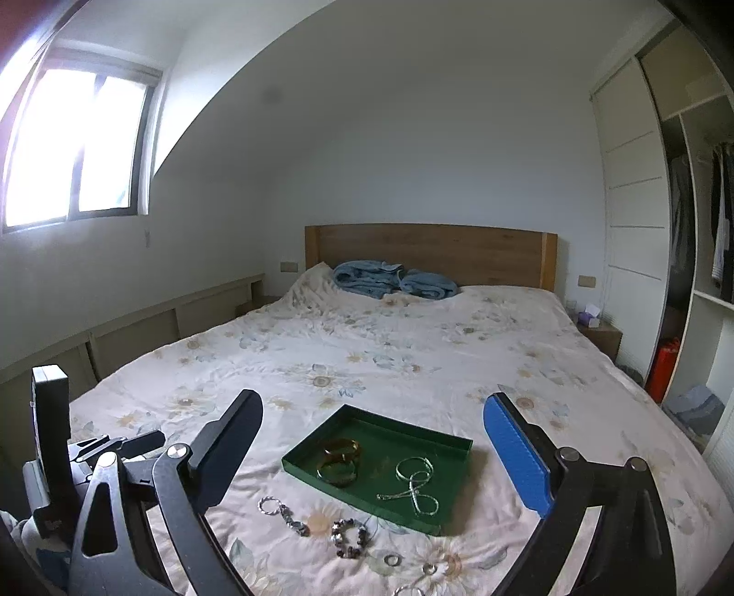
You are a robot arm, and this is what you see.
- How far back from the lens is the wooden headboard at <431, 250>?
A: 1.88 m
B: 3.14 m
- A
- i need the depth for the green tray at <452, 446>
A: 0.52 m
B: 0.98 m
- A
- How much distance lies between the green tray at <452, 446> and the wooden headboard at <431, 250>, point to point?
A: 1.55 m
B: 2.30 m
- A
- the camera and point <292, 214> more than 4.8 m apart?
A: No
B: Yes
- A
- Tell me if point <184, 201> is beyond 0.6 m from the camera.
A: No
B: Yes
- B
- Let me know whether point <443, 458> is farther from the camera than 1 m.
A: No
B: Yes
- A
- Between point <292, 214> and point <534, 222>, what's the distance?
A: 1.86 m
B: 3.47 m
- A
